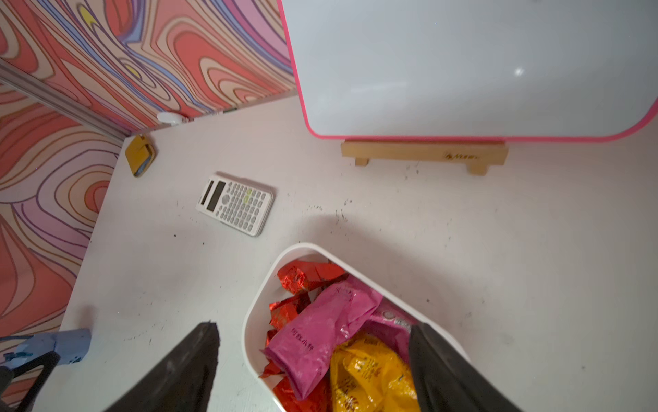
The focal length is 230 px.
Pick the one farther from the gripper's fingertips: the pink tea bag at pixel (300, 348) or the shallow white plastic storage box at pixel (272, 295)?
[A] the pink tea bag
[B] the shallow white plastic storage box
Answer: B
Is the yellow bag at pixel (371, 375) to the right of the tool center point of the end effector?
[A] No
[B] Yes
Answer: B
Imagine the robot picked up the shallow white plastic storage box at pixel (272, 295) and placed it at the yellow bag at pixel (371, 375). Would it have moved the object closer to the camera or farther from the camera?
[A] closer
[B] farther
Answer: A
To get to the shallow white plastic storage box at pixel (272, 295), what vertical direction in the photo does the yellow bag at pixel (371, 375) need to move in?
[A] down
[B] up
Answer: B
